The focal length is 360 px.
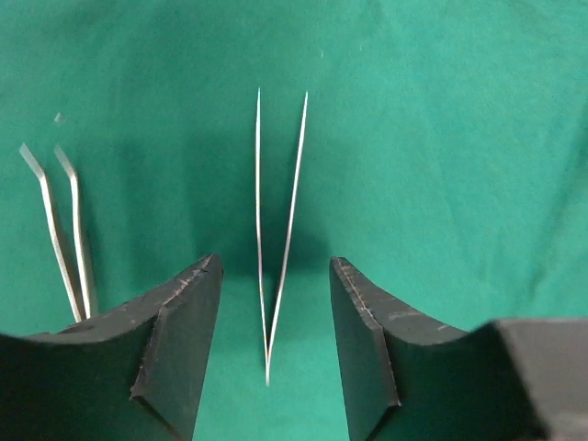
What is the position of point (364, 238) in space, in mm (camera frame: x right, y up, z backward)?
(34, -6, -158)

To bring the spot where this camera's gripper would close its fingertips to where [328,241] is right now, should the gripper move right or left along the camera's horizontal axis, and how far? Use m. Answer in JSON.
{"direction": "right", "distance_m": 0.023}

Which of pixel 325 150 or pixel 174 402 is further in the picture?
pixel 325 150

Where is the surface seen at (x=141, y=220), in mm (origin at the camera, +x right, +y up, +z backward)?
(-60, 1, -148)

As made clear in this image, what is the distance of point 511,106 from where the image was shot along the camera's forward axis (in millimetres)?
140

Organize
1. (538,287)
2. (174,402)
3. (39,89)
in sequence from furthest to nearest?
(538,287) → (39,89) → (174,402)

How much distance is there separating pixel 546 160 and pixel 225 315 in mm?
155

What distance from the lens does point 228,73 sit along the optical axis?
0.424ft

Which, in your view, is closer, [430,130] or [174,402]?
[174,402]

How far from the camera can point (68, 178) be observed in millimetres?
139

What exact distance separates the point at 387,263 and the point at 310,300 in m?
0.04

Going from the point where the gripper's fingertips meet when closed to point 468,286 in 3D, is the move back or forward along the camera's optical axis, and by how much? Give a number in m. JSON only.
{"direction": "forward", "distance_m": 0.021}

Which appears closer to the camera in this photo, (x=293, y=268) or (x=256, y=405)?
(x=293, y=268)

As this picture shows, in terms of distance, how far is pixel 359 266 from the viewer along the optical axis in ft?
0.54

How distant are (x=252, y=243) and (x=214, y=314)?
3.4cm

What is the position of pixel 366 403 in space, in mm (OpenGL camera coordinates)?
(18, -41, -81)

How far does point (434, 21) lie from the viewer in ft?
0.42

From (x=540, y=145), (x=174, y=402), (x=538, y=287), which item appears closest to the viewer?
(x=174, y=402)

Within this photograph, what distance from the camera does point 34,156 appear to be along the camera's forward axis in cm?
13.5

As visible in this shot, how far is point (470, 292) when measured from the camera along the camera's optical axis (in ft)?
0.57

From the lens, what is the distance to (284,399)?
0.19 m

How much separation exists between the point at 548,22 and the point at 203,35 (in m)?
0.12

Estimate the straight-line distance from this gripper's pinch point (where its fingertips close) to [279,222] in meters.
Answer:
0.02

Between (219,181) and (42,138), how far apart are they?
0.07 meters

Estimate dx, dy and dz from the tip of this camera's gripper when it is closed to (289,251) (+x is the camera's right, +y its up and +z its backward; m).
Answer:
(0.007, 0.005, -0.008)

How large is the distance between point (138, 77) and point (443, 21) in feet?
0.36

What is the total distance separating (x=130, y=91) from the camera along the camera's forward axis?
129mm
